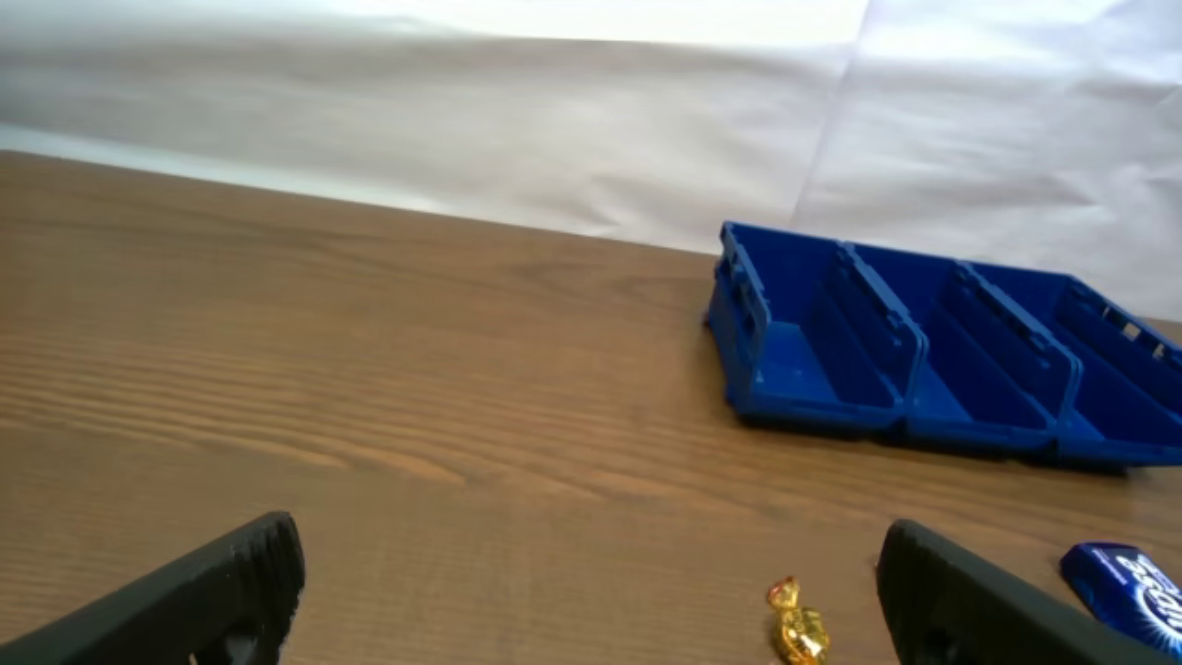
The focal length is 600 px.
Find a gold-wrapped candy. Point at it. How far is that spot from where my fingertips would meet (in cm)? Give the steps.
Where the fingertips would meet: pixel (579, 555), depth ≈ 9.6 cm
Gold-wrapped candy: pixel (798, 634), depth ≈ 26.0 cm
Ahead = object depth − fingertip depth = 26.0 − 9.6 = 16.4 cm
Right of the fingertips ≈ 9.6 cm
Down from the fingertips ≈ 9.5 cm
Straight-line distance = √(ahead² + right² + down²) = √(16.4² + 9.6² + 9.5²) = 21.2 cm
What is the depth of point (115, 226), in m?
0.497
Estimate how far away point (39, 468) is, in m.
0.288
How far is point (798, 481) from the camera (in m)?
0.359
